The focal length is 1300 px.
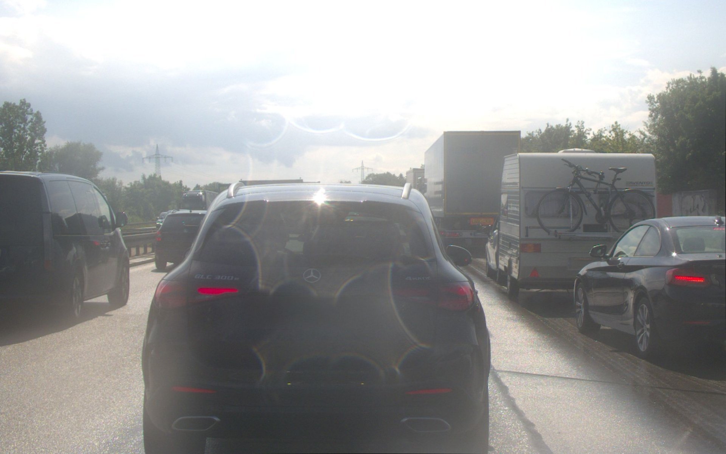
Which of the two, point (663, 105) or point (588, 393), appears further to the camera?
point (663, 105)

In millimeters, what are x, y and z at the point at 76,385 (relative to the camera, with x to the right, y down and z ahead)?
(-2477, 1414, 11300)

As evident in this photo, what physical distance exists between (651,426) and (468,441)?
340 cm

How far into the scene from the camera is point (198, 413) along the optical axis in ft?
20.4

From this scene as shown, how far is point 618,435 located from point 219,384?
3.53 metres

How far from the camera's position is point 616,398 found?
416 inches

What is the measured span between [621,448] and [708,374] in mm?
4187

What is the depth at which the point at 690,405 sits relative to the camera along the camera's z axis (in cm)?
1028

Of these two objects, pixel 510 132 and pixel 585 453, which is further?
pixel 510 132

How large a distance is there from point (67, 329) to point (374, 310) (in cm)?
1049

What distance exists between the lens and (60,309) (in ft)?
52.0

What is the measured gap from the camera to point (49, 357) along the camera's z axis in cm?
1324

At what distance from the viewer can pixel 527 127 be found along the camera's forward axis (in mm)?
42854

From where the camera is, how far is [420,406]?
625cm

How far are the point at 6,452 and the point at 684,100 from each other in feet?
215

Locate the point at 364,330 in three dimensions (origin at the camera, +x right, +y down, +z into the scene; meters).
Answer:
(0.02, 0.52, 6.31)

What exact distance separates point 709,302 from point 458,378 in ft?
21.2

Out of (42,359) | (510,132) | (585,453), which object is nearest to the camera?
(585,453)

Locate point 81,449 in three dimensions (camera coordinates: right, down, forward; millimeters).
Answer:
(-1787, 1445, 8293)

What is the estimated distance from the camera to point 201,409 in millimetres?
6260

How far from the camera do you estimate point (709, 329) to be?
12.0 m

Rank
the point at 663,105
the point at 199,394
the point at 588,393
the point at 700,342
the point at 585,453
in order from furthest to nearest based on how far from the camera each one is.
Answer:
1. the point at 663,105
2. the point at 700,342
3. the point at 588,393
4. the point at 585,453
5. the point at 199,394

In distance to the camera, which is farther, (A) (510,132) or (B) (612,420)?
(A) (510,132)
